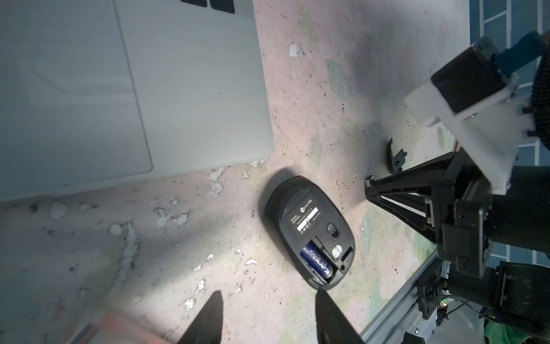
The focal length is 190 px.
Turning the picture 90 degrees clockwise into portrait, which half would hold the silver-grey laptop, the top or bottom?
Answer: top
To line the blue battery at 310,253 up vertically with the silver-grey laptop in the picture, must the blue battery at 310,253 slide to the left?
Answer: yes
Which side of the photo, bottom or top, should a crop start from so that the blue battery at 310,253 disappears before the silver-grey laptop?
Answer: bottom
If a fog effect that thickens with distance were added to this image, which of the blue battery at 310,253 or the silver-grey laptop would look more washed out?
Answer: the blue battery
